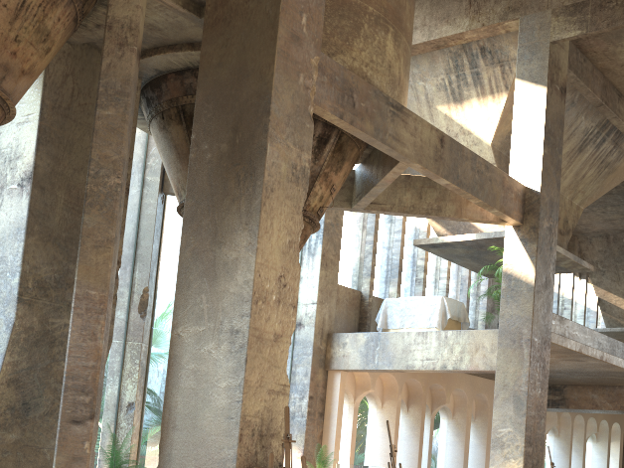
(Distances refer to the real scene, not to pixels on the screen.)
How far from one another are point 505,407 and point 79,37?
26.6ft

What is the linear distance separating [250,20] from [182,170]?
3356mm

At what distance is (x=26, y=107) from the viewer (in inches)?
435

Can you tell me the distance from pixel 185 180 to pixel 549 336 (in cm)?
646

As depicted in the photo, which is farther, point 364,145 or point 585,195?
point 585,195

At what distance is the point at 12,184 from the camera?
10.9 m

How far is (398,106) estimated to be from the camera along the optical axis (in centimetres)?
1180

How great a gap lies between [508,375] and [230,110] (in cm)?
709

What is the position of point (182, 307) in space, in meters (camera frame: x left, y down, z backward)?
(1.28, 0.73, -8.75)

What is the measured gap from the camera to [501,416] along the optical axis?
13.6m

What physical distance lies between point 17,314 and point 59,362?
82cm

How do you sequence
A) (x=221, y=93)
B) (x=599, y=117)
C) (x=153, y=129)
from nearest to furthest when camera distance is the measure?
(x=221, y=93) → (x=153, y=129) → (x=599, y=117)

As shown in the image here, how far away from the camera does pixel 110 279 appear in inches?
344

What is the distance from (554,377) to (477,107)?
255 inches

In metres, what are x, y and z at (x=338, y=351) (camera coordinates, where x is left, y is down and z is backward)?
(-0.50, 2.24, -16.69)

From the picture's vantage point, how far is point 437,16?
16.6 m

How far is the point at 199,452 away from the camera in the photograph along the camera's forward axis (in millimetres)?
8117

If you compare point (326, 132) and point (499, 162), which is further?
point (499, 162)

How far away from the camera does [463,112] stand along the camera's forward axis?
17071 millimetres

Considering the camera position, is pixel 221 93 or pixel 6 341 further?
pixel 6 341

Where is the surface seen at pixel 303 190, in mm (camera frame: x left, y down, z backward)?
(77, -420, -8834)

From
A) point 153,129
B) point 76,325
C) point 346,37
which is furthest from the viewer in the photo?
point 153,129

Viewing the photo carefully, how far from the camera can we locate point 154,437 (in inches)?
2112
